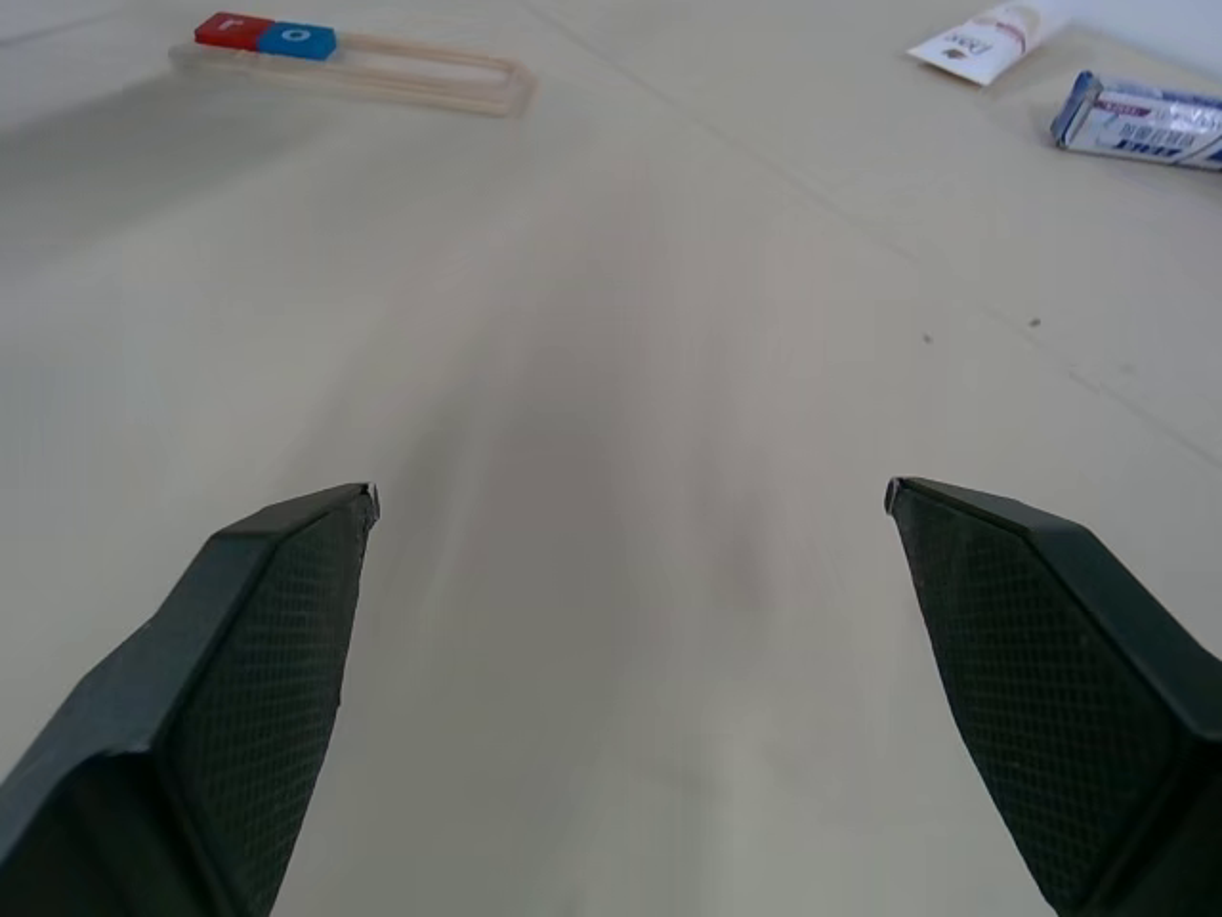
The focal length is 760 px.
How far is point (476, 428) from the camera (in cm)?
22.2
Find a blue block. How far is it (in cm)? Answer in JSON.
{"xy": [291, 39], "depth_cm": 36.4}
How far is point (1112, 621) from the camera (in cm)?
6.3
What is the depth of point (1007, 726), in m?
0.075
